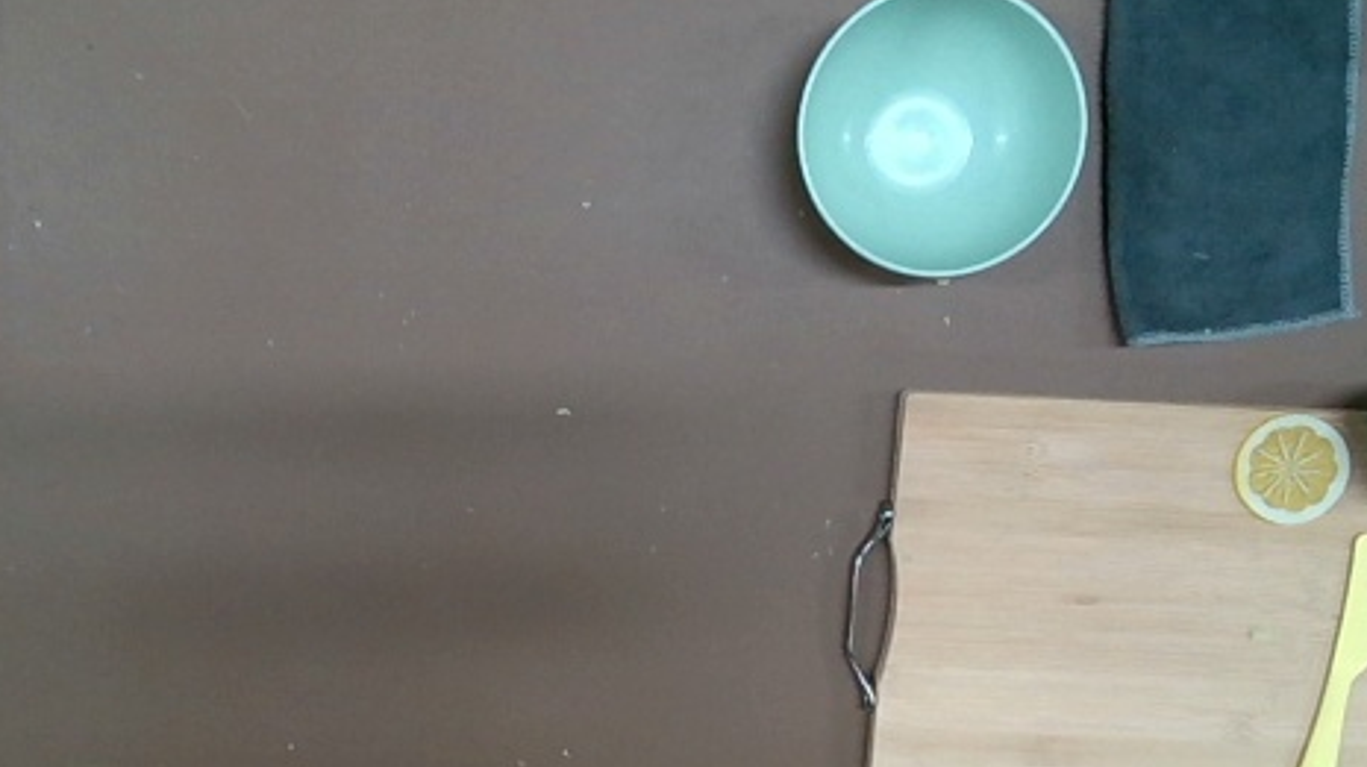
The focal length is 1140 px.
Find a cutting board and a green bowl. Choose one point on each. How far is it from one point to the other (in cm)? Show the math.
Cutting board: pixel (1103, 659), depth ≈ 61.4 cm
Green bowl: pixel (942, 130), depth ≈ 56.5 cm
Offset across the image ≈ 29.0 cm
Depth offset = 61.4 - 56.5 = 4.9 cm
Straight-line distance = √(offset across the image² + depth offset²) = √(29.0² + 4.9²) = 29.4 cm
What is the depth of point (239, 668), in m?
0.63
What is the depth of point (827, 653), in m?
0.62
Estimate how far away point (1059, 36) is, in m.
0.52
